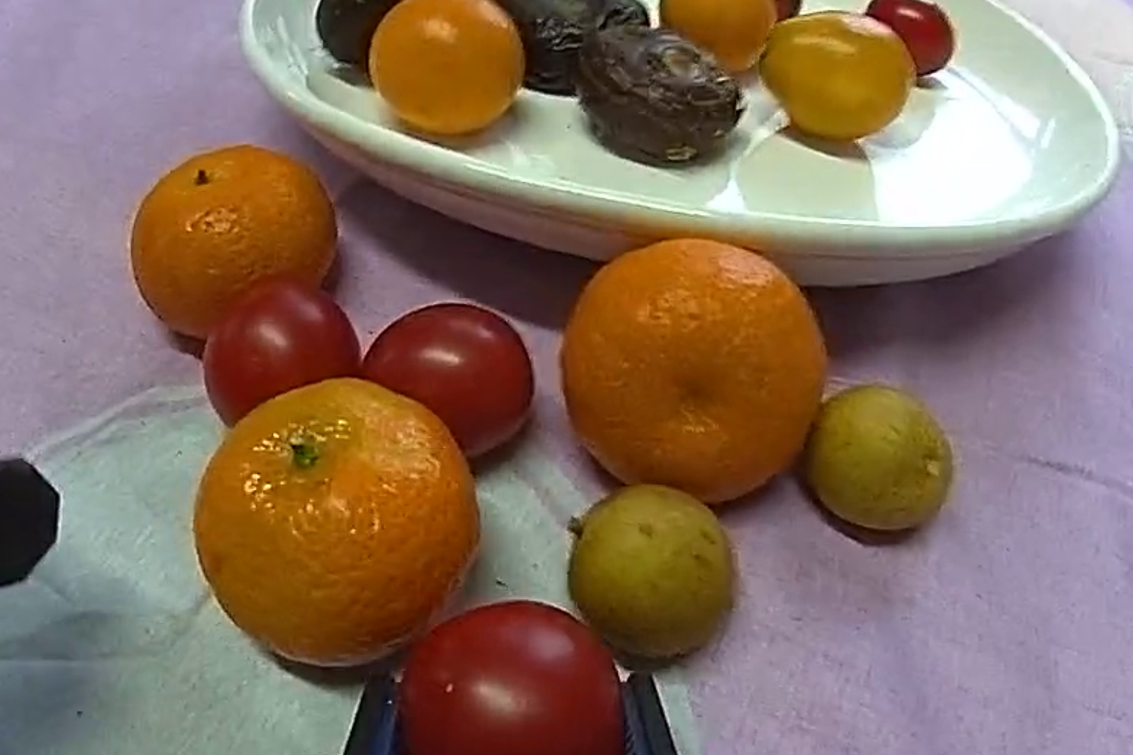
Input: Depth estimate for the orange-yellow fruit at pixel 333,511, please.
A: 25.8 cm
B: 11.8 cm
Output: B
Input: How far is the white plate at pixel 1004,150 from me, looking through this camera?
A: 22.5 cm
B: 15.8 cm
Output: A
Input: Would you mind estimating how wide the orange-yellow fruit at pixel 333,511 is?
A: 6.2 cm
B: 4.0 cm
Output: B
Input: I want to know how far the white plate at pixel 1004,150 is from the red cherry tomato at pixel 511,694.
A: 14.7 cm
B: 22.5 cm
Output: B
